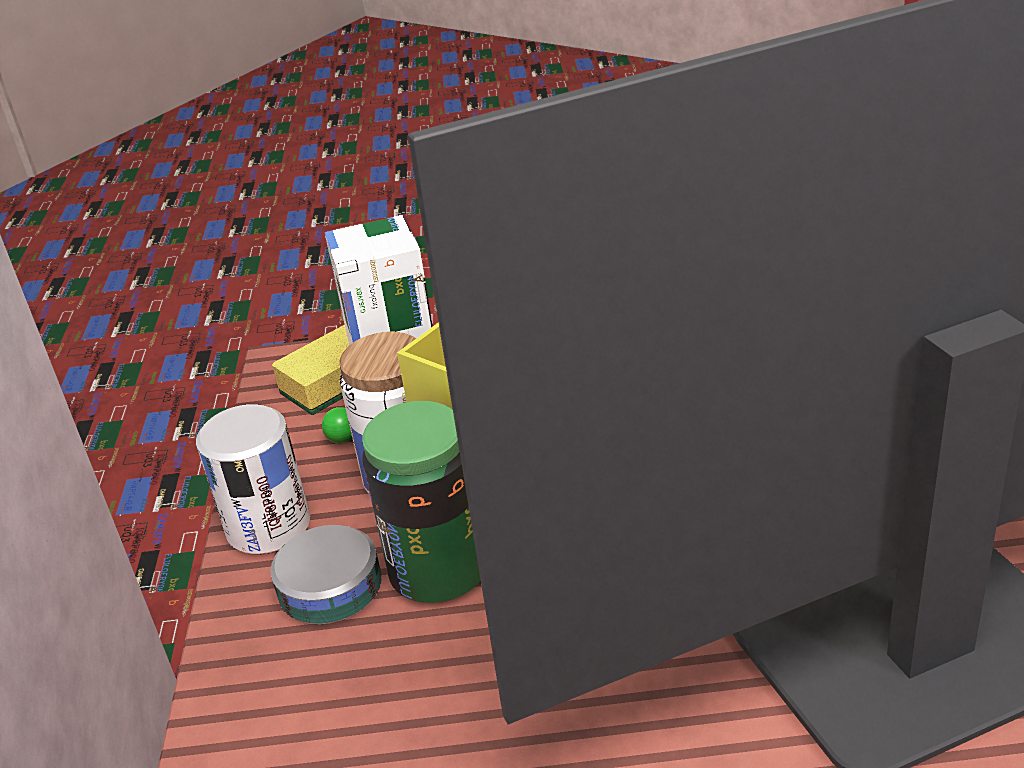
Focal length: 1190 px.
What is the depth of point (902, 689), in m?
0.815
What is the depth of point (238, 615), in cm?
95.3
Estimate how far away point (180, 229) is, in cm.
334.7
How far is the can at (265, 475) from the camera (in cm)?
94.9
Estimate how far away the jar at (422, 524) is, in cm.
94.3
